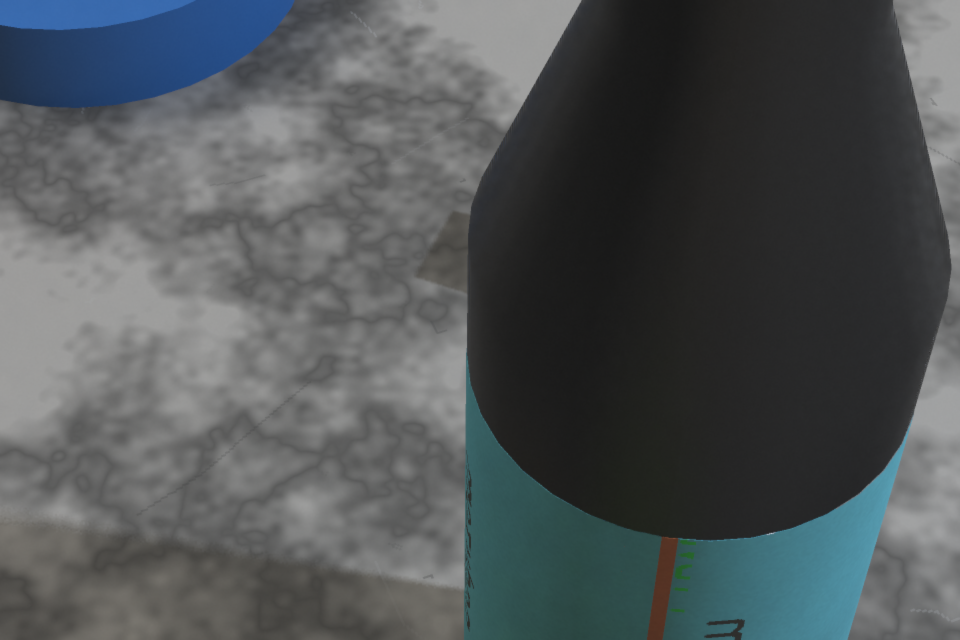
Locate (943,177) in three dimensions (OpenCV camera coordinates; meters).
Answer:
(0.106, -0.033, 0.443)

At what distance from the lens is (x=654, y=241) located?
213 mm

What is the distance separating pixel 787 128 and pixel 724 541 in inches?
2.35

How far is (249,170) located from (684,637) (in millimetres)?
215

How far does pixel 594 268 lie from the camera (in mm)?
218

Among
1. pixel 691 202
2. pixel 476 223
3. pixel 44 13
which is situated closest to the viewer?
pixel 691 202

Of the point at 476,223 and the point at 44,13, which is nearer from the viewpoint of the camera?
the point at 476,223

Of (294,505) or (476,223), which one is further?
(294,505)

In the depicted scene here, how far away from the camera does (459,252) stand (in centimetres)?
42.6

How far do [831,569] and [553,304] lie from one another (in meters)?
0.061

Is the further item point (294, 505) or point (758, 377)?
point (294, 505)

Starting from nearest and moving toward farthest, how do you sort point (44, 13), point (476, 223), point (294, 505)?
1. point (476, 223)
2. point (294, 505)
3. point (44, 13)

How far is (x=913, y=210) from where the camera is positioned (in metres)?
0.221

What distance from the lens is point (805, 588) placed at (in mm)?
255

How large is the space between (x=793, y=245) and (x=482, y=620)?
0.098 metres

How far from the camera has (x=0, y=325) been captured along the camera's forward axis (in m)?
0.411

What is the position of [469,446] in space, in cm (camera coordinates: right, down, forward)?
(-0.1, 1.7, 26.6)

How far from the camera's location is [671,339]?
21.8cm

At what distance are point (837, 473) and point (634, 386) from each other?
0.031 metres

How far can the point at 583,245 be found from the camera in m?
0.218

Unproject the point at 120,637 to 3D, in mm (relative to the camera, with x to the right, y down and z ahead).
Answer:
(-67, 59, 362)

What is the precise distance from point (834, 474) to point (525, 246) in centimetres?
4.8

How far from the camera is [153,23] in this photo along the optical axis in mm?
442
